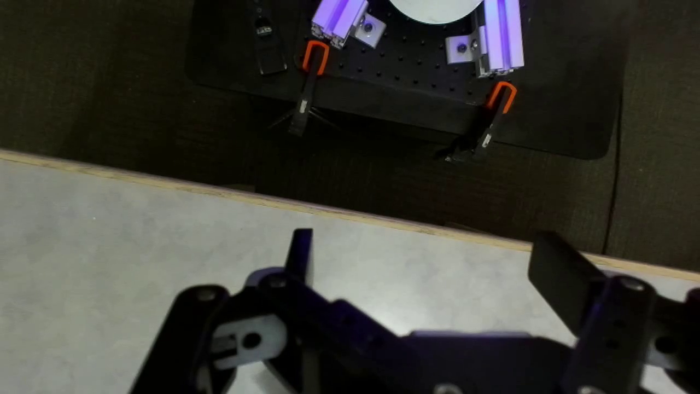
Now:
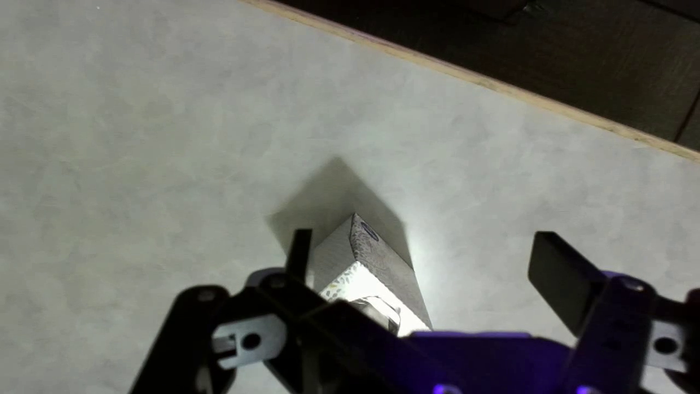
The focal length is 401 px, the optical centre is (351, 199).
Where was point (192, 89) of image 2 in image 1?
[178, 272]
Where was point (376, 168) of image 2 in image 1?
hidden
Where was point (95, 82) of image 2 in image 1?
[90, 280]
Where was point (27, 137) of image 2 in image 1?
[23, 339]
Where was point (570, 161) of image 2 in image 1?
[510, 282]
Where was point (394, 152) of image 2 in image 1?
[361, 298]
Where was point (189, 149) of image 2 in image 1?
hidden
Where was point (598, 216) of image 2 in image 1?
[546, 325]
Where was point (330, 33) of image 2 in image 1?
[292, 210]
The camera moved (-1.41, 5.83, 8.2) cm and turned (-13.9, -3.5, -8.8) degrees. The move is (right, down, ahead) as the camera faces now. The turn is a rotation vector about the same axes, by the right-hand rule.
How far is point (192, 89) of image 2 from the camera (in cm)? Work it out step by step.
Match in image 1: (178, 272)
Lens distortion: small
With the camera's turn undone = (178, 272) rotated by (13.9, 3.5, 8.8) degrees = (206, 149)
Parallax in y = 149 − 89 = 60 px
Pixels from centre = 149 − 199 = -50 px
Depth = (focal length × move down − pixels from centre × move ahead) ÷ parallax = (401 × 5.83 − (-50) × 8.2) ÷ 60 = (2337.83 − (-410)) ÷ 60 = 2747.83 ÷ 60 = 45.8 cm
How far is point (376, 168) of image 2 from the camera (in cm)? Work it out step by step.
Match in image 1: hidden, so can't triangulate
Depth ≈ 47.1 cm
